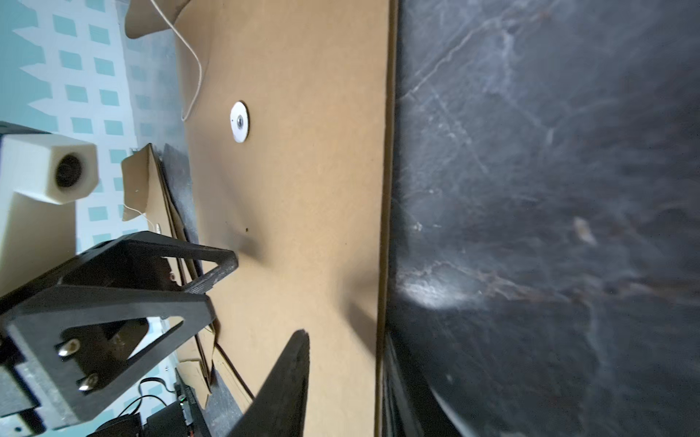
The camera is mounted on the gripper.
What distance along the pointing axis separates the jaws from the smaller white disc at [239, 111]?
10.3 cm.
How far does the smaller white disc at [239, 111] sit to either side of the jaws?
Close to 6.9 cm to the left.
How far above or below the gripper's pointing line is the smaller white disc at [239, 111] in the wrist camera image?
Shift 7.1 cm up to line up.
